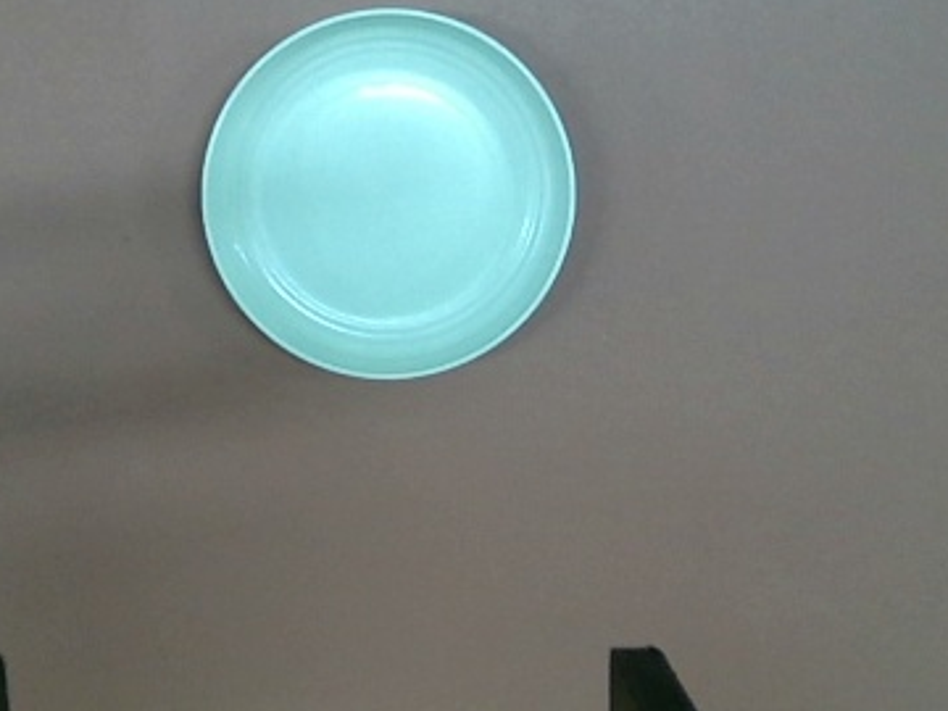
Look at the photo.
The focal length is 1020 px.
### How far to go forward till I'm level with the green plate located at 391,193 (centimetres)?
40.1 centimetres

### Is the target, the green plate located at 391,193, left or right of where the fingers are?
right

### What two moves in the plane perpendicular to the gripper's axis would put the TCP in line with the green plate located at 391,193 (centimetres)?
right 1.2 centimetres; up 5.5 centimetres

